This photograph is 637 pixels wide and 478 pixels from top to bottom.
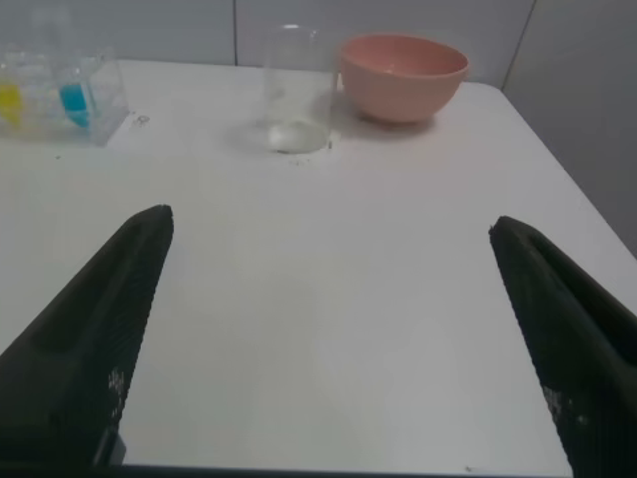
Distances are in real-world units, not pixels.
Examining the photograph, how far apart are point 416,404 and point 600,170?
651 millimetres

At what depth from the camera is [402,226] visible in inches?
15.50

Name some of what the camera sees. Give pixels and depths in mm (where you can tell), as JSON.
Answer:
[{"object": "beaker", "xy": [299, 86]}, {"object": "blue tube", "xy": [74, 98], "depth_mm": 418}]

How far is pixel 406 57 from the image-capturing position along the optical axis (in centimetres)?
56.2

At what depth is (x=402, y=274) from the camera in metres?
0.346

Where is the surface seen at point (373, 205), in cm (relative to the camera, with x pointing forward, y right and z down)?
(41.6, 5.2, -3.2)

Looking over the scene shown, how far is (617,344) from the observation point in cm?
8.3

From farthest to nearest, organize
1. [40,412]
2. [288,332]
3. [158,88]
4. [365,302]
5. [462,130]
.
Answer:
1. [158,88]
2. [462,130]
3. [365,302]
4. [288,332]
5. [40,412]

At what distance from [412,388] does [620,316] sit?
0.198 metres

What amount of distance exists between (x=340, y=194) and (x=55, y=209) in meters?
0.268

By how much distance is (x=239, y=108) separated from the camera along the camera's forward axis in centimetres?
57.0

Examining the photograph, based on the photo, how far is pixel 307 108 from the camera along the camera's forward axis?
434 millimetres

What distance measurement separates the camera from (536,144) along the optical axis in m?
0.536

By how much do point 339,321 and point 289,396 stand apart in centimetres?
6.7

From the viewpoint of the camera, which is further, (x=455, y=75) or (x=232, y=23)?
(x=232, y=23)

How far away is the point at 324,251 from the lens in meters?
0.359

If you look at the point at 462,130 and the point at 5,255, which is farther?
the point at 462,130

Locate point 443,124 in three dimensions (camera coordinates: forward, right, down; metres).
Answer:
(0.560, 0.159, -0.146)
